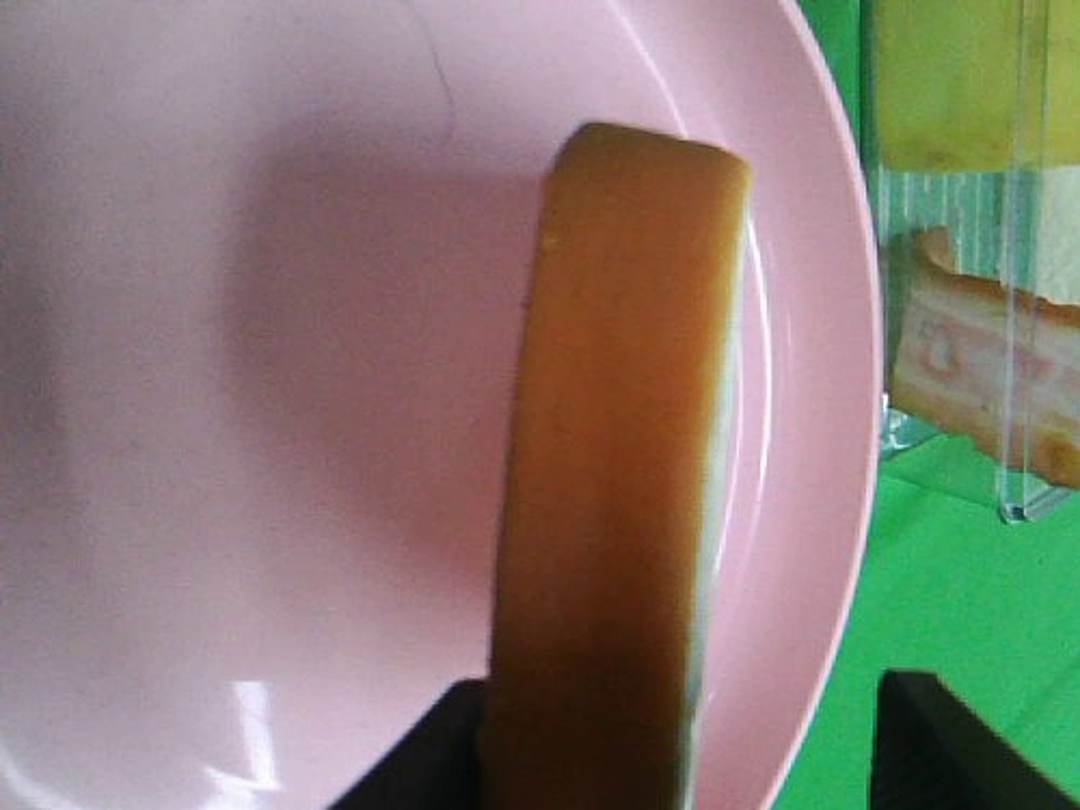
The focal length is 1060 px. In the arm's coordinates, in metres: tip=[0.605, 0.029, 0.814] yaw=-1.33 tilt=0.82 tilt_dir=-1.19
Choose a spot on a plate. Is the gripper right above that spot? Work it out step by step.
Plate: at (271, 199)
Going straight down, the gripper lands at: (317, 572)
Offset right in the image: about -0.002 m
Offset up in the image: about 0.059 m
Image right, in the arm's axes = (cos(yaw), sin(yaw)) = (cos(-1.33), sin(-1.33)) = (0.238, -0.971)
Image up, in the arm's axes = (-sin(yaw), cos(yaw)) = (0.971, 0.238)
Move = offset right * image right + offset up * image up = -0.002 * (0.238, -0.971) + 0.059 * (0.971, 0.238) = (0.057, 0.016) m
Goal = tip + move = (0.605, 0.029) + (0.057, 0.016) = (0.662, 0.045) m
Length of the move = sqrt(0.057^2 + 0.016^2) = 0.059 m
Lined up (within 0.02 m)? 0.059 >= 0.02, so no
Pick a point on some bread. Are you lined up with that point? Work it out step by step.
Bread: at (627, 368)
Going straight down, the gripper lands at: (317, 572)
Offset right in the image: about -0.017 m (measured parallel to the ground, though from here the point appears right of the landing spot)
Offset up in the image: about 0.047 m
Image right, in the arm's axes = (cos(yaw), sin(yaw)) = (cos(-1.33), sin(-1.33)) = (0.238, -0.971)
Image up, in the arm's axes = (-sin(yaw), cos(yaw)) = (0.971, 0.238)
Move = offset right * image right + offset up * image up = -0.017 * (0.238, -0.971) + 0.047 * (0.971, 0.238) = (0.042, 0.028) m
Goal = tip + move = (0.605, 0.029) + (0.042, 0.028) = (0.647, 0.057) m
Length of the move = sqrt(0.042^2 + 0.028^2) = 0.050 m
Lined up (within 0.02 m)? 0.050 >= 0.02, so no
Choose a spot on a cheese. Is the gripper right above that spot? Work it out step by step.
Cheese: at (966, 74)
Going straight down, the gripper lands at: (317, 572)
Offset right in the image: about 0.165 m
Offset up in the image: about 0.089 m
Image right, in the arm's axes = (cos(yaw), sin(yaw)) = (cos(-1.33), sin(-1.33)) = (0.238, -0.971)
Image up, in the arm's axes = (-sin(yaw), cos(yaw)) = (0.971, 0.238)
Move = offset right * image right + offset up * image up = 0.165 * (0.238, -0.971) + 0.089 * (0.971, 0.238) = (0.126, -0.139) m
Goal = tip + move = (0.605, 0.029) + (0.126, -0.139) = (0.731, -0.110) m
Length of the move = sqrt(0.126^2 + (-0.139)^2) = 0.188 m
Lined up (within 0.02 m)? 0.188 >= 0.02, so no
